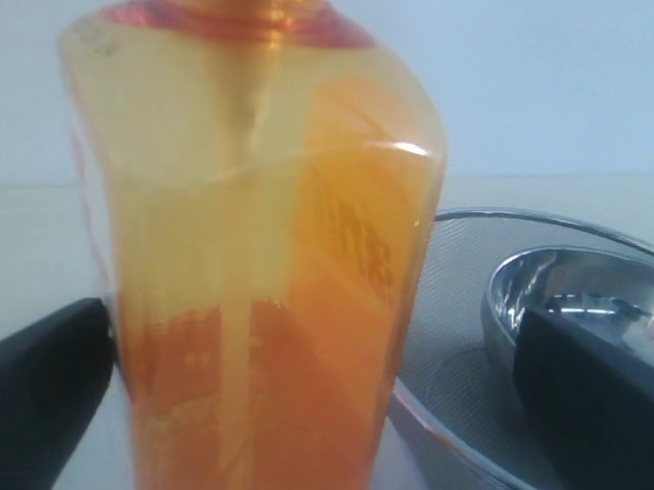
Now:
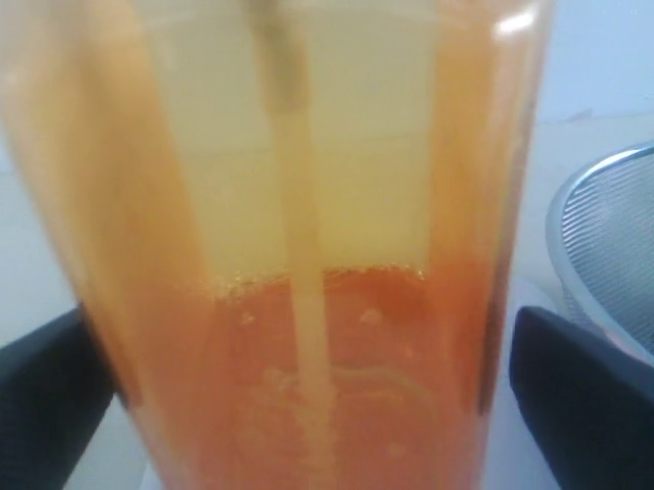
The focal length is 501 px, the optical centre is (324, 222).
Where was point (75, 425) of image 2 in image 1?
on the gripper
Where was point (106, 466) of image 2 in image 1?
out of view
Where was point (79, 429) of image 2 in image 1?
on the gripper
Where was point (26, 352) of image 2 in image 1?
on the gripper
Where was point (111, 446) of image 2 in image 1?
out of view
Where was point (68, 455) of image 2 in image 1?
on the gripper
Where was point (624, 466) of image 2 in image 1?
on the gripper
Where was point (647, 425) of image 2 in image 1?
on the gripper
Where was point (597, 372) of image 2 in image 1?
on the gripper
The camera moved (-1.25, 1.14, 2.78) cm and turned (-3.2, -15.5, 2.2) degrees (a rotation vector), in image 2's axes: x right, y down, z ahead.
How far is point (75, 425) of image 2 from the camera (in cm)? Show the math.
Match in image 1: it moves with the camera, so can't triangulate
Estimated depth ≈ 10.3 cm
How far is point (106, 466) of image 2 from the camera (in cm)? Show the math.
Match in image 1: out of view, so can't triangulate
Estimated depth ≈ 23.0 cm
